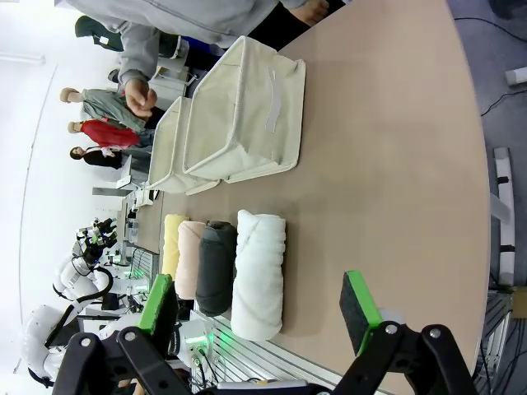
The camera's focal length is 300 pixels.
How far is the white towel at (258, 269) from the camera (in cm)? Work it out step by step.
True span: about 20.6 cm
Endpoints: (256, 340), (260, 215)
Apparent span = sqrt((260 - 256)^2 + (340 - 215)^2) = 125 px
Distance from the camera = focal length * true span / apparent span = 300 * 20.6 / 125 = 49.4 cm
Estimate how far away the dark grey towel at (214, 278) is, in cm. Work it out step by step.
True span: about 21.2 cm
Endpoints: (212, 316), (219, 221)
Apparent span = sqrt((219 - 212)^2 + (316 - 221)^2) = 95 px
Distance from the camera = focal length * true span / apparent span = 300 * 21.2 / 95 = 66.9 cm
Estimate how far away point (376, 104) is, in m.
0.380
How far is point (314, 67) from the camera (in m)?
0.507
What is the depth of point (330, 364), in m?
0.382
